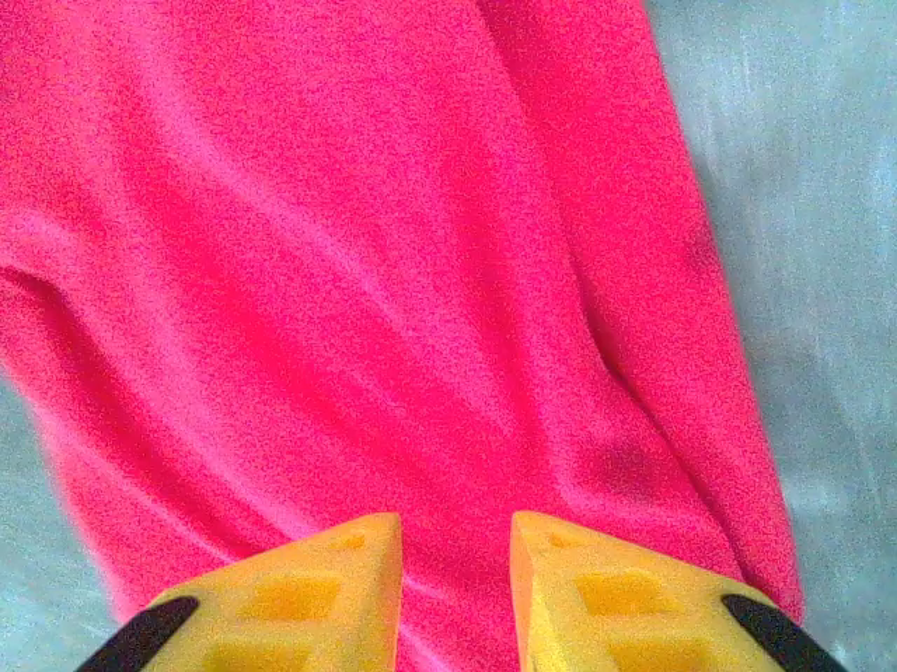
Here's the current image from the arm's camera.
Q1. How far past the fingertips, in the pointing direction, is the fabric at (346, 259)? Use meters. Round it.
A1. 0.08

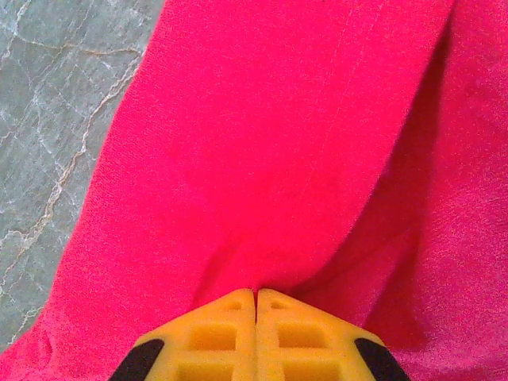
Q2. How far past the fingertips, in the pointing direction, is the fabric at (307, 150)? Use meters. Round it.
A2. 0.02

